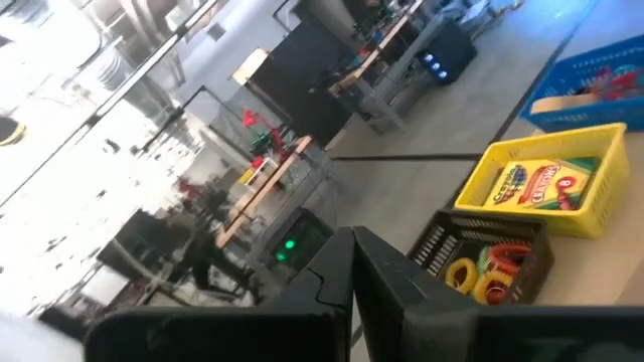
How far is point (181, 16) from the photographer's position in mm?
3388

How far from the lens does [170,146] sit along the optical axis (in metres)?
3.38

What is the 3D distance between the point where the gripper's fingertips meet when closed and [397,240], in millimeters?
2186

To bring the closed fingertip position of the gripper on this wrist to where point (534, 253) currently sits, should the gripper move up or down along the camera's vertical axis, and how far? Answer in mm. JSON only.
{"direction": "down", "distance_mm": 48}

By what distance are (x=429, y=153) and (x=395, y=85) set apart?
1068 mm

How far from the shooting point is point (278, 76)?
136.73 inches

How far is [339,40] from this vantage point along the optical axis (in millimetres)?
3548

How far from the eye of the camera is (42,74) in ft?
9.34

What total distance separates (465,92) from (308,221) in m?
1.84

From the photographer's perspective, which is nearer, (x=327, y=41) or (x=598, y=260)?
(x=598, y=260)

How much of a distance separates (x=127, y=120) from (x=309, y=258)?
2370 millimetres

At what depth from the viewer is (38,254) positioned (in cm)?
329.6

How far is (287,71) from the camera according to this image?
3.48 m

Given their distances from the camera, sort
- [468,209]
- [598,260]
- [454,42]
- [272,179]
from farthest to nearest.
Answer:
1. [454,42]
2. [272,179]
3. [468,209]
4. [598,260]

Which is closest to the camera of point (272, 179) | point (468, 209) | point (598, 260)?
point (598, 260)

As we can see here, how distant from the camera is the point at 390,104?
3465 mm

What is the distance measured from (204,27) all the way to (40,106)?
5.769ft

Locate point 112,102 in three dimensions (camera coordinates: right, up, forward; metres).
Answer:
(-2.128, 0.826, 3.241)

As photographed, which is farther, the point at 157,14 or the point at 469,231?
the point at 157,14

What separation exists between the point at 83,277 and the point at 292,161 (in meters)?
2.60

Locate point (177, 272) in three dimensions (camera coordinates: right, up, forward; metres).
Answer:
(-1.328, -0.797, 2.939)

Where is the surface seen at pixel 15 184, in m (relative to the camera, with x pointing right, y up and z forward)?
(-3.024, -0.003, 3.159)

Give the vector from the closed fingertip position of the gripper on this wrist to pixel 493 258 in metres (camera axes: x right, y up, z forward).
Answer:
(0.178, -0.064, 0.250)

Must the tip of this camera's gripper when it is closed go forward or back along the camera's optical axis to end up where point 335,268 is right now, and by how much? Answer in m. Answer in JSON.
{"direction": "back", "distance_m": 0.036}

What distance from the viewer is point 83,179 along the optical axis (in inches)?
130.70

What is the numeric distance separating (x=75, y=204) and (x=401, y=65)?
11.869 ft

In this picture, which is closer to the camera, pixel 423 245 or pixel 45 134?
pixel 423 245
